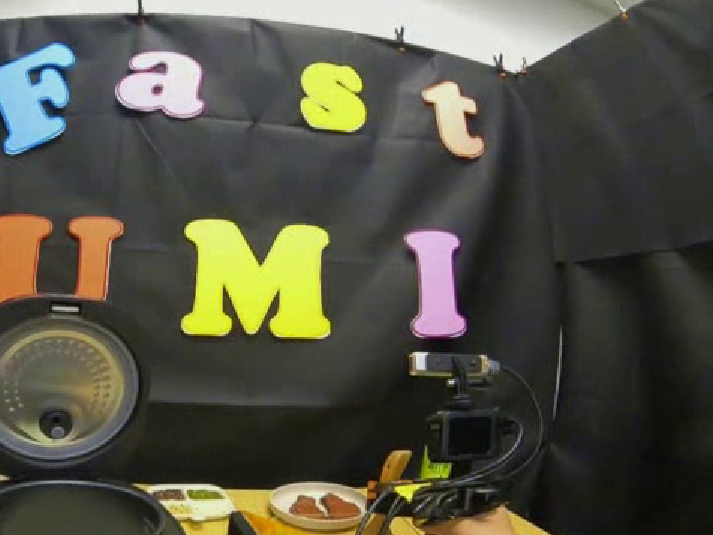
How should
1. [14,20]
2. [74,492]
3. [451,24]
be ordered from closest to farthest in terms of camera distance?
[74,492]
[14,20]
[451,24]

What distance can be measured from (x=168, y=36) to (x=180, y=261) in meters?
0.726

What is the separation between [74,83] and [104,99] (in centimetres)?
10.3

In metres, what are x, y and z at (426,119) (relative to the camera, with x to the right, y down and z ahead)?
(0.241, -0.479, 1.348)

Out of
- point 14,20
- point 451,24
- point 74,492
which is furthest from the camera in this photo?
point 451,24

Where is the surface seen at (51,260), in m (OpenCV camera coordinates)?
(-0.656, -0.030, 0.884)

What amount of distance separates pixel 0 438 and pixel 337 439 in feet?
2.671

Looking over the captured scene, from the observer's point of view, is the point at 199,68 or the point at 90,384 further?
the point at 199,68

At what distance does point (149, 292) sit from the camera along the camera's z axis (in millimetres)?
968

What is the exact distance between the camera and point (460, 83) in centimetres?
144.0

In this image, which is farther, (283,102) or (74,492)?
(283,102)

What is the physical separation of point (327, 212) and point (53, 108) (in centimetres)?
74.5

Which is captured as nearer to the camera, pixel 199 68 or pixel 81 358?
pixel 81 358

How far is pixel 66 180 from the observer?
3.074 feet

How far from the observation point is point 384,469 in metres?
0.532

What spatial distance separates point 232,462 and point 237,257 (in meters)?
0.535

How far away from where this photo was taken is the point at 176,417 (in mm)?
931

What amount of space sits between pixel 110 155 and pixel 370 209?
2.163ft

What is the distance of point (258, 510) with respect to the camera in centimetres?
74.4

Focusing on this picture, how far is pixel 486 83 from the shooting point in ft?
4.868

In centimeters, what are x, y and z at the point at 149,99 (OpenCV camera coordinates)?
(-47.2, -49.2, 104.9)

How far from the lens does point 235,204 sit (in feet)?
3.599

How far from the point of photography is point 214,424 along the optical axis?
3.163 ft
